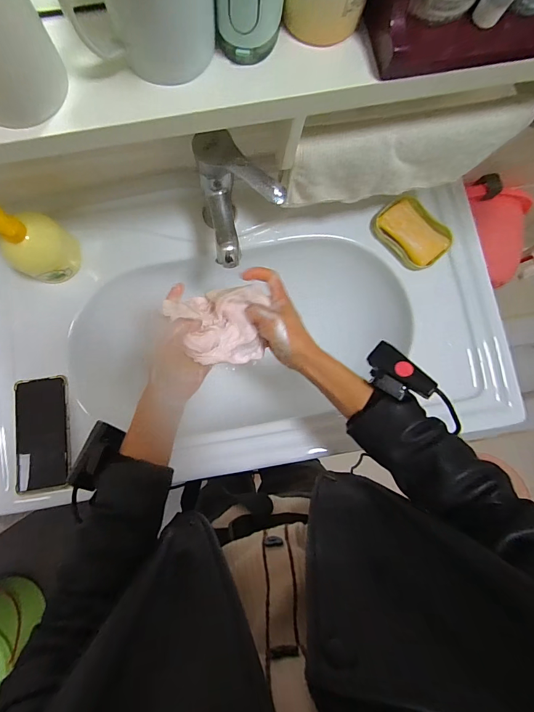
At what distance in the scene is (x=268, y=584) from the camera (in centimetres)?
29.1

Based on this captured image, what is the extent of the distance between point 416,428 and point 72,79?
1.414ft

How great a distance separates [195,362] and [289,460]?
235 millimetres

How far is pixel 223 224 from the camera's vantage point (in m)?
0.423

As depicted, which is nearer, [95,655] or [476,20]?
[95,655]

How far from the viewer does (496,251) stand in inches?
34.36

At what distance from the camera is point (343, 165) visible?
15.07 inches

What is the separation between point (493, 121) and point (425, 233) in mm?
191

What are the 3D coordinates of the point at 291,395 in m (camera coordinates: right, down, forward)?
(0.040, 0.069, 0.633)

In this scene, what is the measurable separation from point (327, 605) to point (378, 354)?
0.758 ft

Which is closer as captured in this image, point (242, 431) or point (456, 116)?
point (456, 116)

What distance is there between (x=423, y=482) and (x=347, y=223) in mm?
430

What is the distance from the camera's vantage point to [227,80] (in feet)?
0.874

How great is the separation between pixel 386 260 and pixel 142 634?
56.8 centimetres

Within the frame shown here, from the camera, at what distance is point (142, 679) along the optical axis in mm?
193

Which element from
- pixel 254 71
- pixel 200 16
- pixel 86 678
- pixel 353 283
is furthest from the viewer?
pixel 353 283

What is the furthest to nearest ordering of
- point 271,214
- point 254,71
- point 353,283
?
1. point 353,283
2. point 271,214
3. point 254,71

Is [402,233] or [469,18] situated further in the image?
[402,233]

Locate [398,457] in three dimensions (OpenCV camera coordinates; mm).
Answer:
(125, 97, 352)

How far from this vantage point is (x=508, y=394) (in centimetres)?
55.6

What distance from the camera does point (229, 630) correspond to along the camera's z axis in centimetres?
20.4

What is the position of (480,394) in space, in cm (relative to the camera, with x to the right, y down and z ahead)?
(32.3, 5.6, 56.3)

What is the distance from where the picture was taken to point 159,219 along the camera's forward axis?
55.0 centimetres
